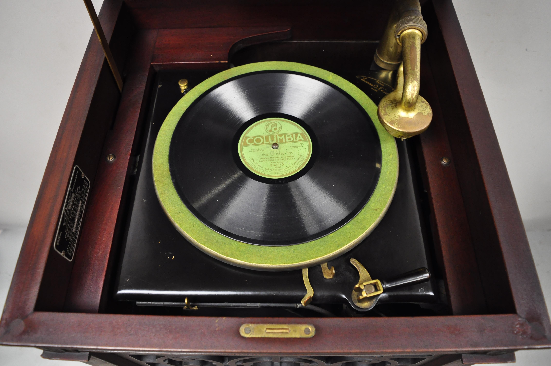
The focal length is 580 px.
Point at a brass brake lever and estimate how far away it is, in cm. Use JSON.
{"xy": [378, 286], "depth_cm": 61.9}
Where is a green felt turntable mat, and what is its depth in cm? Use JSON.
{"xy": [268, 252], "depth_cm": 63.9}
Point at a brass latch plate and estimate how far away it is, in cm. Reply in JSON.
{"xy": [277, 330], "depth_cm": 57.9}
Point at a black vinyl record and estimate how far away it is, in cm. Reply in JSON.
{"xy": [263, 195], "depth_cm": 68.0}
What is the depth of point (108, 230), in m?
0.674
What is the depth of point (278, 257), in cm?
63.4
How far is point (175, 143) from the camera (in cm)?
71.9
